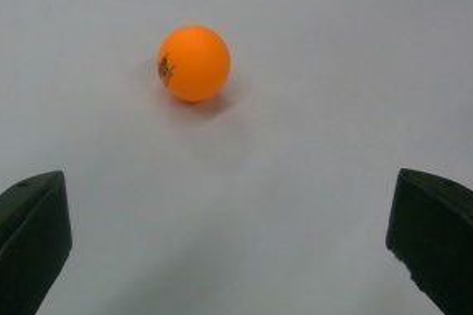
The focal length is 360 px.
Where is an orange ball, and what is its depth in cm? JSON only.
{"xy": [193, 60], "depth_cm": 18.1}
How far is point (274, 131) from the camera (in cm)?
20.0
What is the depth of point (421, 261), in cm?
7.1
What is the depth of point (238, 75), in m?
0.226
